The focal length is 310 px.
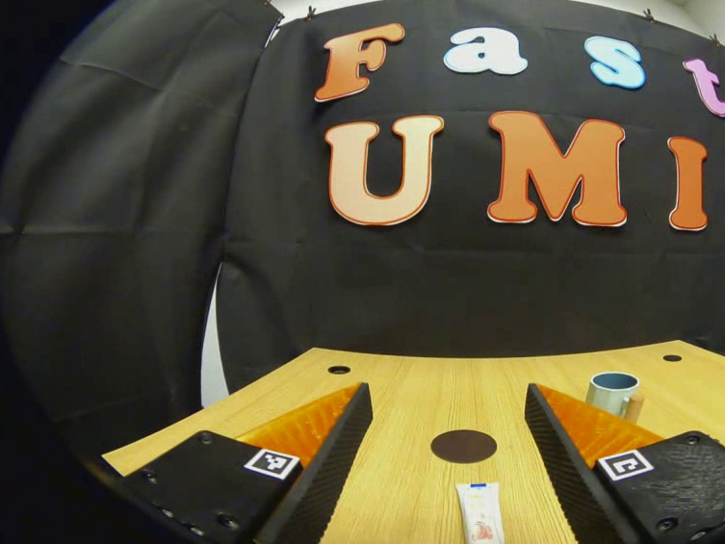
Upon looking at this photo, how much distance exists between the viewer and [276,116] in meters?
0.784

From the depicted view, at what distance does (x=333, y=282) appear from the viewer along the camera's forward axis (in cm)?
82.3

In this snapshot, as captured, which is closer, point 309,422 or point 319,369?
point 309,422

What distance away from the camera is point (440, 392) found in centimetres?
56.5

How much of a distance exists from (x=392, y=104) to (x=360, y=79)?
162 mm

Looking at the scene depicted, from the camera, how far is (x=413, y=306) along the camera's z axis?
76.6cm

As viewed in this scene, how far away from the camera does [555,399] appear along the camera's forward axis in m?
0.111

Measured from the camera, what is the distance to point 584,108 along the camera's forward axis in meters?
0.542

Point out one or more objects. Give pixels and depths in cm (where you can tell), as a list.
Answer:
- small white toothpaste tube (480,521)
- dark round coaster (463,446): 37.5 cm
- light wooden desk (412,517)
- pale blue cup (612,393): 29.1 cm

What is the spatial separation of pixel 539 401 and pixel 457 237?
2.081 ft

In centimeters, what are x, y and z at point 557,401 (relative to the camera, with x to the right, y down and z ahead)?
(8.4, 7.0, 10.9)

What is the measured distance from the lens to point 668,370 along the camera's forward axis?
40.1 cm

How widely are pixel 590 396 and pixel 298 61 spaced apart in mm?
1221

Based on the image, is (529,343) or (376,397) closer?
(376,397)

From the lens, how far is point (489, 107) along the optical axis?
2.074 ft

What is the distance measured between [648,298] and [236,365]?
3.780 ft

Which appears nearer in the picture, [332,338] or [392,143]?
[392,143]

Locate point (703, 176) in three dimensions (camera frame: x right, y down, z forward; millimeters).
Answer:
(956, -312, 426)
